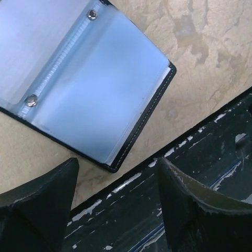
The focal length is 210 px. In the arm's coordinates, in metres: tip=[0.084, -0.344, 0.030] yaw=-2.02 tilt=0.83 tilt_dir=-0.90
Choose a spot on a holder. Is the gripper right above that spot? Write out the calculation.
Holder: pixel (79, 89)
Spot straight below the gripper: (112, 159)
Gap right in the picture ≈ -0.025 m
Gap up in the picture ≈ 0.051 m
Picture right, in the arm's axes = (cos(yaw), sin(yaw)) = (cos(-2.02), sin(-2.02)) = (-0.434, -0.901)
Picture up, in the arm's axes = (-sin(yaw), cos(yaw)) = (0.901, -0.434)
Move = gap right × picture right + gap up × picture up = -0.025 × (-0.434, -0.901) + 0.051 × (0.901, -0.434) = (0.057, 0.000) m
Goal = tip + move = (0.084, -0.344) + (0.057, 0.000) = (0.141, -0.344) m
Distance to move = √(0.057² + 0.000²) = 0.057 m
Lined up (within 0.02 m)? 0.057 ≥ 0.02, so no
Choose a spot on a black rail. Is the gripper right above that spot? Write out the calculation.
Black rail: pixel (209, 173)
Spot straight below the gripper: (112, 159)
Gap right in the picture ≈ 0.111 m
Gap up in the picture ≈ -0.029 m
Picture right, in the arm's axes = (cos(yaw), sin(yaw)) = (cos(-2.02), sin(-2.02)) = (-0.434, -0.901)
Picture up, in the arm's axes = (-sin(yaw), cos(yaw)) = (0.901, -0.434)
Move = gap right × picture right + gap up × picture up = 0.111 × (-0.434, -0.901) + (-0.029) × (0.901, -0.434) = (-0.074, -0.087) m
Goal = tip + move = (0.084, -0.344) + (-0.074, -0.087) = (0.010, -0.431) m
Distance to move = √((-0.074)² + (-0.087)²) = 0.114 m
Lined up (within 0.02 m)? 0.114 ≥ 0.02, so no
